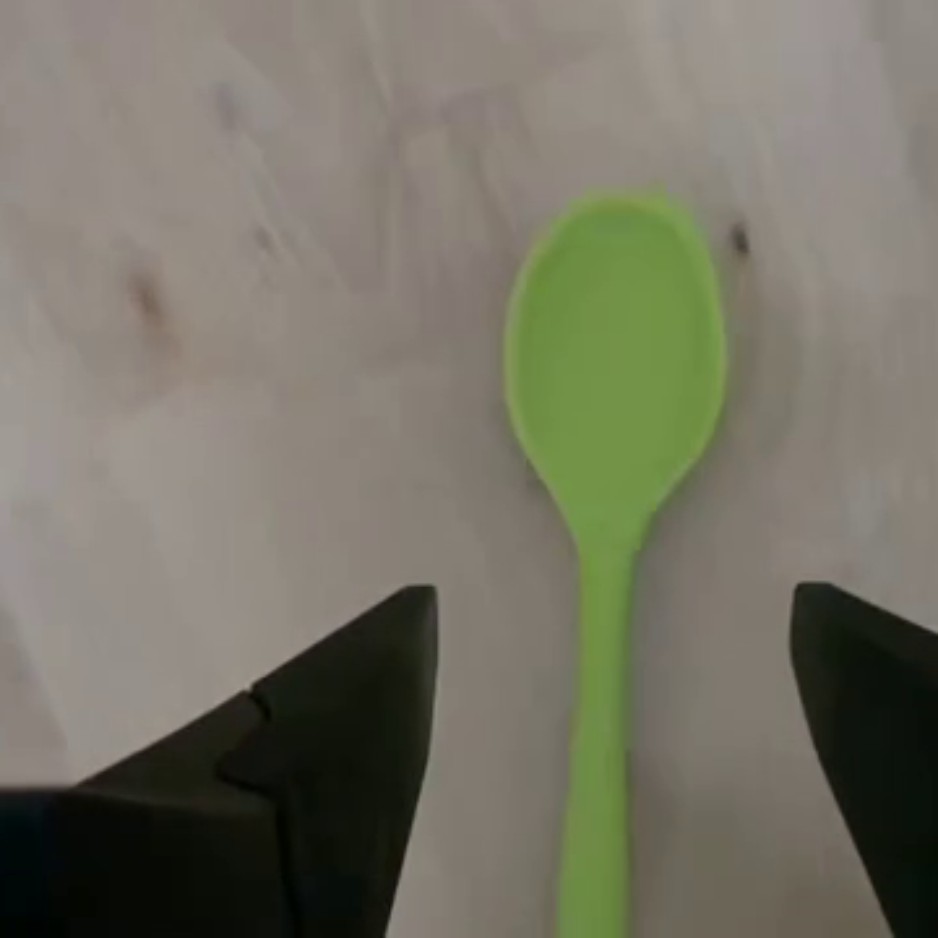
The straight-line distance between the gripper tips and the lime-green spoon is eight centimetres.
